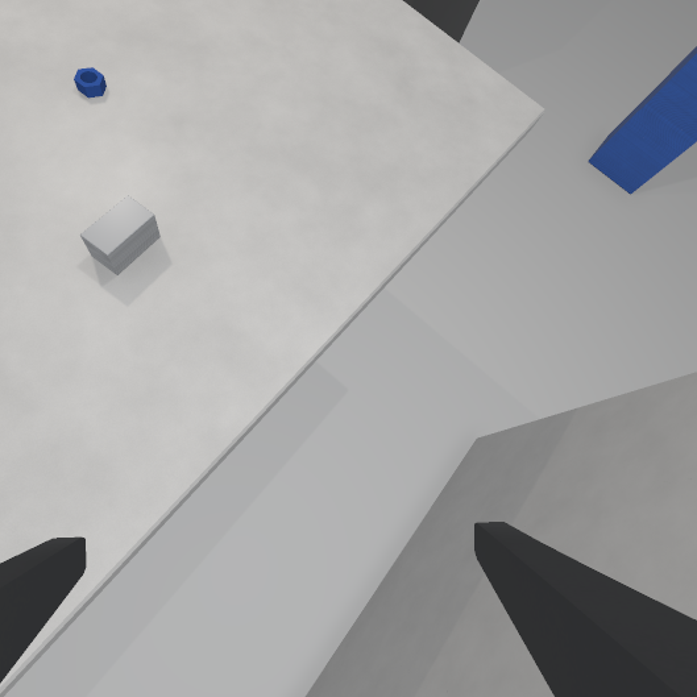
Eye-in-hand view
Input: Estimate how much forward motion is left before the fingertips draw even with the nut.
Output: 26.0 cm
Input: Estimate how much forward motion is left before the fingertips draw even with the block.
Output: 18.5 cm
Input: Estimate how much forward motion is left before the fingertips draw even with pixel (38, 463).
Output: 15.1 cm
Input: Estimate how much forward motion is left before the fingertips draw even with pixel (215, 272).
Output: 21.6 cm
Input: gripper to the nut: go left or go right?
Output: left
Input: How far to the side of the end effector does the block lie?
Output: left 11.8 cm
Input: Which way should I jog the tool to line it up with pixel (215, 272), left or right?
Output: left
